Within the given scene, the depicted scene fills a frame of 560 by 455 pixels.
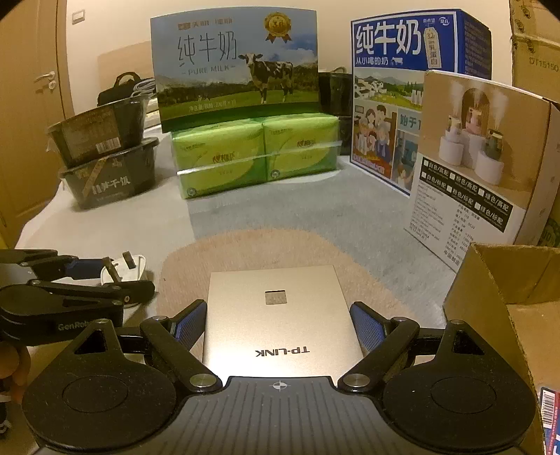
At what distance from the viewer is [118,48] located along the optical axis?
92.4cm

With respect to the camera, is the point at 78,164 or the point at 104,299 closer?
the point at 104,299

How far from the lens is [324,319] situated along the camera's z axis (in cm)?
12.6

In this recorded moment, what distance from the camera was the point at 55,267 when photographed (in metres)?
0.164

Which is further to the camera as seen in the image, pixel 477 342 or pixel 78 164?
pixel 78 164

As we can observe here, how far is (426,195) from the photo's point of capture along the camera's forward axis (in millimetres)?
230

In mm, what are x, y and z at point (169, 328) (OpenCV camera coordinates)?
(-42, 33, 92)

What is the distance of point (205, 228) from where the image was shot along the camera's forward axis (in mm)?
293

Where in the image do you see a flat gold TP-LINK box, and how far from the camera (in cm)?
(280, 314), 12.8 cm

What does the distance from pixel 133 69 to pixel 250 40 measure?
118.3 cm

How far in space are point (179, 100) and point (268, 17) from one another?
0.643 feet

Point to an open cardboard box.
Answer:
[507, 297]

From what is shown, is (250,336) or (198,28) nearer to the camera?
(250,336)

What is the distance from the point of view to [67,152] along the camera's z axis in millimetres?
315

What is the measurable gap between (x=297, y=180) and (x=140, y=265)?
0.860 feet

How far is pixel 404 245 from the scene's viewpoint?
251 millimetres

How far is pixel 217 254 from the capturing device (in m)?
0.253

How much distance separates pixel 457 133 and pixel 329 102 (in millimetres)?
328

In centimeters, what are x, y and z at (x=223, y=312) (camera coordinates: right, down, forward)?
(-2.8, 3.6, 12.9)
